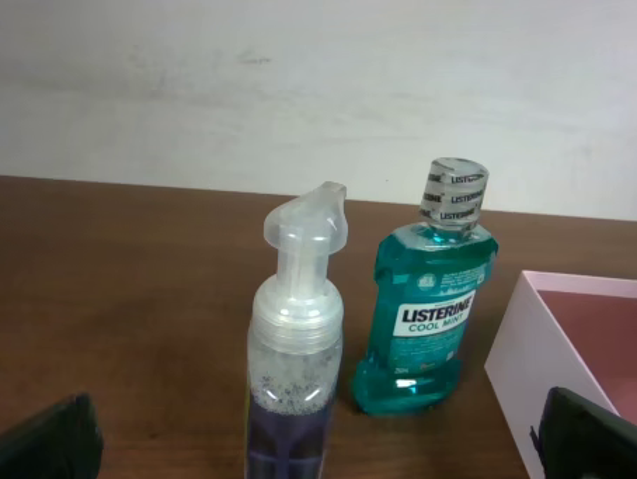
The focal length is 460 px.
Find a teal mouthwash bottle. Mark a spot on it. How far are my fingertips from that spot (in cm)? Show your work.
Where the fingertips would meet: at (320, 415), depth ~ 9.5 cm
Teal mouthwash bottle: at (437, 254), depth ~ 24.7 cm
Ahead = object depth - fingertip depth = 24.7 - 9.5 = 15.2 cm
Right of the fingertips ~ 6.2 cm
Down from the fingertips ~ -3.3 cm
Straight-line distance = sqrt(ahead**2 + right**2 + down**2) = sqrt(15.2**2 + 6.2**2 + (-3.3)**2) = 16.7 cm
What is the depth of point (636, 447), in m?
0.068
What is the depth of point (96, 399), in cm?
30.1
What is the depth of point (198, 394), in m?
0.315
